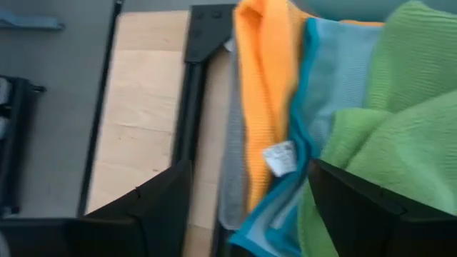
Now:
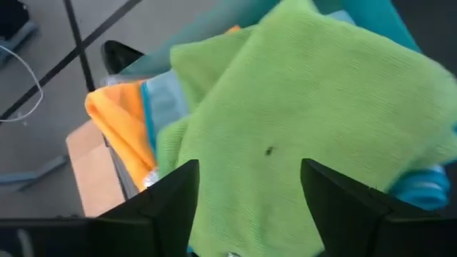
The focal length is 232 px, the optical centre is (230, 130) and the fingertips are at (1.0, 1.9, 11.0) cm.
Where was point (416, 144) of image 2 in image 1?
out of view
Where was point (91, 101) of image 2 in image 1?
[260, 5]
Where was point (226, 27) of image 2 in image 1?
out of view
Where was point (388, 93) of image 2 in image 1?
out of view
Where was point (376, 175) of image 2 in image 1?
out of view
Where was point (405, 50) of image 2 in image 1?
out of view
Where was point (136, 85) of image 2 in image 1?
[300, 15]
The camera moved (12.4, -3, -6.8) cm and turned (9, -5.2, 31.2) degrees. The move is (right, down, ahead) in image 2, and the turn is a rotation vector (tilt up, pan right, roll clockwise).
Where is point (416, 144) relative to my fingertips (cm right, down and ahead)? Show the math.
Match in image 1: out of view, so can't triangulate
Estimated depth ≈ 12.0 cm
Right of the camera ≈ 9.8 cm
Down from the camera ≈ 0.7 cm
Offset = (right, down, depth) - fingertips = (9.8, 0.7, 12.0) - (1.0, 1.9, 11.0) = (8.8, -1.2, 1.0) cm
If I closed now, would that point be between the fingertips? no
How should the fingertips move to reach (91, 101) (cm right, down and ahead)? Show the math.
Match in image 1: (260, 5)
Lens distortion: small
Without the rotation = (260, 5) rotated by (-9, 5.2, -31.2) degrees = (222, 44)
Parallax in x = 222 - 91 = 131 px
Pixels from centre = 222 - 230 = -8 px
Depth = (focal length × move right - pixels from centre × move ahead) / parallax = (232 × 12.4 - (-8) × (-6.8)) / 131 = (2876.8 - 54.4) / 131 = 2822.4 / 131 = 21.5 cm
Right of the camera ≈ -13.0 cm
Down from the camera ≈ -2.7 cm
Offset = (right, down, depth) - fingertips = (-13.0, -2.7, 21.5) - (1.0, 1.9, 11.0) = (-14.0, -4.6, 10.5) cm
If I closed now, would that point be between the fingertips? no
